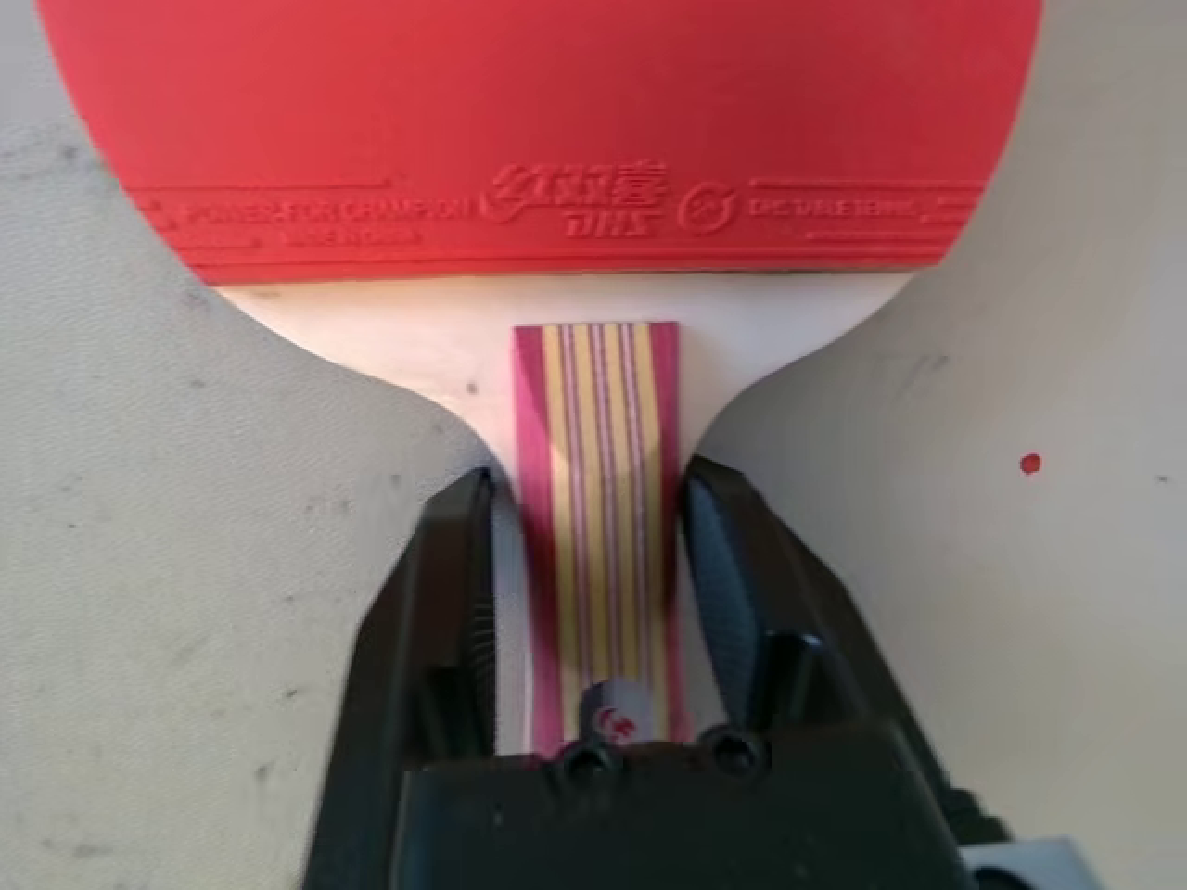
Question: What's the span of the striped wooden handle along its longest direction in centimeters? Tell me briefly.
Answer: 5.7cm.

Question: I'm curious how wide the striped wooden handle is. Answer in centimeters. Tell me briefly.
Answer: Roughly 2.4cm.

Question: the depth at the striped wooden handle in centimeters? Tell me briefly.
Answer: About 11.2cm.

